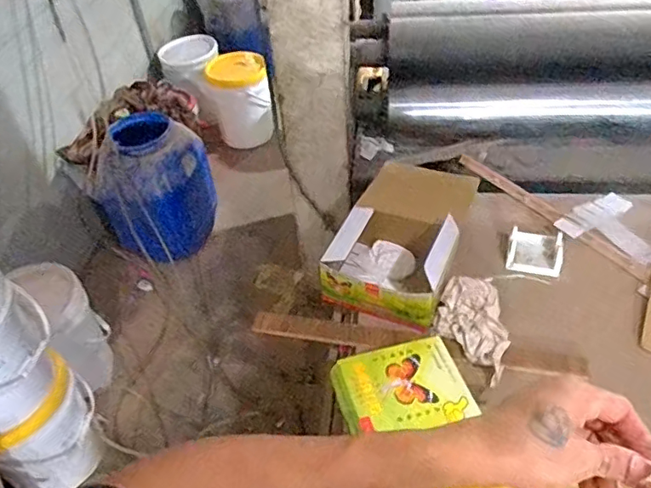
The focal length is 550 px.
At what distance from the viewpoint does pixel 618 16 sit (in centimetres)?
154.4

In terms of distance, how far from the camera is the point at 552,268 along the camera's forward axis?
1180 millimetres

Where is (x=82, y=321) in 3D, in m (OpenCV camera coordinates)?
(-0.738, 0.237, 1.661)

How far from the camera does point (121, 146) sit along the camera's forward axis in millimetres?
1979

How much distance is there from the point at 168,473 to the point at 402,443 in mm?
155

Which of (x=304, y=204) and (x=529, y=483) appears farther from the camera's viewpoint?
(x=304, y=204)

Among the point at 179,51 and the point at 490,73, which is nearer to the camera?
the point at 490,73

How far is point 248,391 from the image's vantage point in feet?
6.150

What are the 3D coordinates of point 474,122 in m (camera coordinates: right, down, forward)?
(0.451, -0.370, 1.654)

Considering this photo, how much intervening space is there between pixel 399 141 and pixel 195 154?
840mm

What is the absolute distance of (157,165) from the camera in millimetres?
1934

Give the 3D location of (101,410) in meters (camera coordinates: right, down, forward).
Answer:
(-0.727, 0.540, 1.774)

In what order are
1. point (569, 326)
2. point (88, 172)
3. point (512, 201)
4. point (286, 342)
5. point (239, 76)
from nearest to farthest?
point (569, 326) < point (512, 201) < point (286, 342) < point (88, 172) < point (239, 76)

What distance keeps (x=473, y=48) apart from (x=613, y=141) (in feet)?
1.651

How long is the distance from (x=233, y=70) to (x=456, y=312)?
2.018 meters

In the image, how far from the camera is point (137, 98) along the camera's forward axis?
2334 mm

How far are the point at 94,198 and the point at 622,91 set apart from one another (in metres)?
1.839

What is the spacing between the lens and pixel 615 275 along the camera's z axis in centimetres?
115.6

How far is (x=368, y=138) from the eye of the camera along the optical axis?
5.662 feet

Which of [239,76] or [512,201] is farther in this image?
[239,76]

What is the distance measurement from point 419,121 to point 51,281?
1.206 meters

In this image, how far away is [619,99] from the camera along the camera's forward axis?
1596mm

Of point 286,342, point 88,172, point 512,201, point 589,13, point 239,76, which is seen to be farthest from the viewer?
point 239,76
